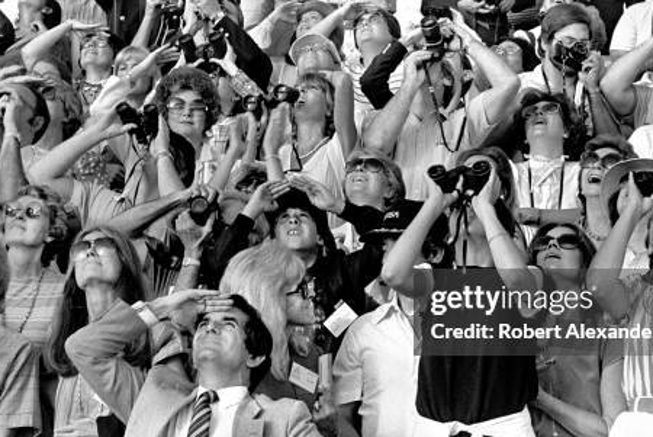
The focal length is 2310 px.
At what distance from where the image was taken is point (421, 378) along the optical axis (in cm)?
865

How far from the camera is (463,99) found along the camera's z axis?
1096 cm

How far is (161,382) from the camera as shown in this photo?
8511 mm

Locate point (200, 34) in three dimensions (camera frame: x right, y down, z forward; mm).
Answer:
(-671, -985, 12359)

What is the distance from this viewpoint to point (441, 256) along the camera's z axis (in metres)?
8.90

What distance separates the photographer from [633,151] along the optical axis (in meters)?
9.93

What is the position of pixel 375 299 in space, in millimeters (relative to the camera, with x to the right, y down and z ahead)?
(197, 329, 9375)

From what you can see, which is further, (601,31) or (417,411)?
(601,31)

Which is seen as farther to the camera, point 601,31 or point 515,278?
point 601,31

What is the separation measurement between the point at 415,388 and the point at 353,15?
12.4 feet

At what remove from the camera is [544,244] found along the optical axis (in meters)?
9.11

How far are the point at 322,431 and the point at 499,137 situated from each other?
212 cm

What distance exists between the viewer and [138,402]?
846 cm

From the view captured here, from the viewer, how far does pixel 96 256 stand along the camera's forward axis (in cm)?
925

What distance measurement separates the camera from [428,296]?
8.84 metres

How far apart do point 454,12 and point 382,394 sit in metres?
2.79

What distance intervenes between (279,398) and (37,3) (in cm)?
513

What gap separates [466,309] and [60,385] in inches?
66.6

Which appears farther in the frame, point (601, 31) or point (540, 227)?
point (601, 31)

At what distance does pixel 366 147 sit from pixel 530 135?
848mm

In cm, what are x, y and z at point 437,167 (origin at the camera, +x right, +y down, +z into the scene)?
(43, -20, 889)
